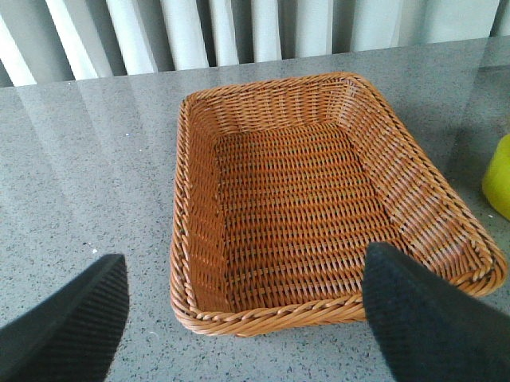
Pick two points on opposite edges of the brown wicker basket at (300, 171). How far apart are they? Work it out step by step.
Actual size ~ 24.0 cm
Edge pixels: (173, 220), (446, 181)
Size in the image = sqrt((446 - 173)**2 + (220 - 181)**2) = 276 px
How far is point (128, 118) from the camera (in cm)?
59.0
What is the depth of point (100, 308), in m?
0.088
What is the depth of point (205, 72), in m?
0.692
